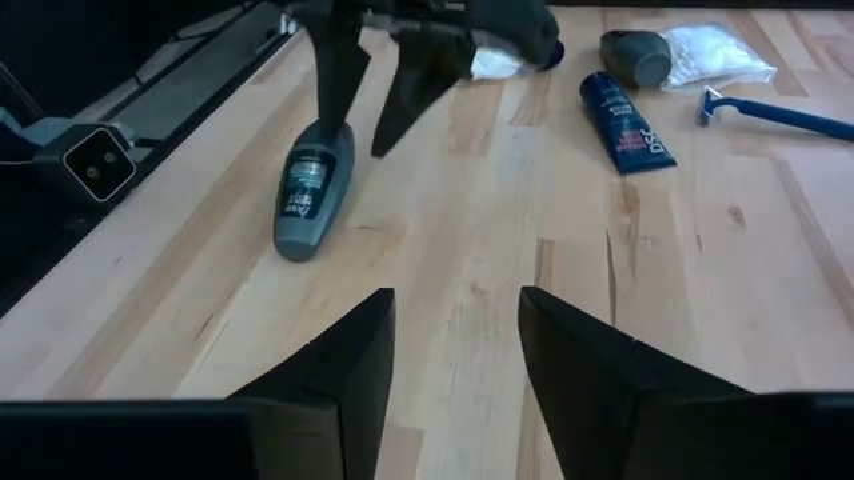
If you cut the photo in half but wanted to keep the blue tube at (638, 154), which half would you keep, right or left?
right

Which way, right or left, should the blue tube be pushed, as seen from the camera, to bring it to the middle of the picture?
left

